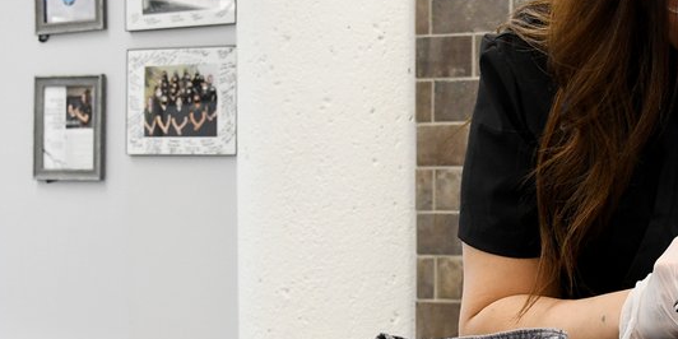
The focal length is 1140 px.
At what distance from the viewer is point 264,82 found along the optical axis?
2795 millimetres

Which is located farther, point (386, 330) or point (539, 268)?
point (386, 330)

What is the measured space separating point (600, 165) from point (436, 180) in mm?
1415

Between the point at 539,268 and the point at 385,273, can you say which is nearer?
the point at 539,268

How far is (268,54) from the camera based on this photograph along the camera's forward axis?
2.79m

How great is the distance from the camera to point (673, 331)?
4.01 ft

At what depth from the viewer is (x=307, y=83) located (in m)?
2.75

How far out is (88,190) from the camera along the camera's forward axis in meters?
4.18

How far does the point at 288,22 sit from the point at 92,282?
1.81m

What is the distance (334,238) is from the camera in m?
2.75

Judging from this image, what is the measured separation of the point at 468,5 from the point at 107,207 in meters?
1.83

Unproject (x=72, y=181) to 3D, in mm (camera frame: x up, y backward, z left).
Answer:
(-39, -4219, 934)

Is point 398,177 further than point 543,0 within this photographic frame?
Yes

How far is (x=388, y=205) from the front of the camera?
2.77 metres

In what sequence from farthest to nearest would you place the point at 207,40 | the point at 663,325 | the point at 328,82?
the point at 207,40, the point at 328,82, the point at 663,325

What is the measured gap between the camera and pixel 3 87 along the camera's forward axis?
441 centimetres

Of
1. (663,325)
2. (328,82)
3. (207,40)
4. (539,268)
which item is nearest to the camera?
(663,325)

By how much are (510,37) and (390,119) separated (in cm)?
121

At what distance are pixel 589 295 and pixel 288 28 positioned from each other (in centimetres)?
142

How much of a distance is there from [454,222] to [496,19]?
0.51 metres

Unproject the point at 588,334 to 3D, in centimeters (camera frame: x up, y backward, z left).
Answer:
(-20, -134, -30)

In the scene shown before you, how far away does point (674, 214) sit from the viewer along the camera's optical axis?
4.73ft

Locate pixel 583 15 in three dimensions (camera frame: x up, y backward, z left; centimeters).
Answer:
(19, -141, -31)
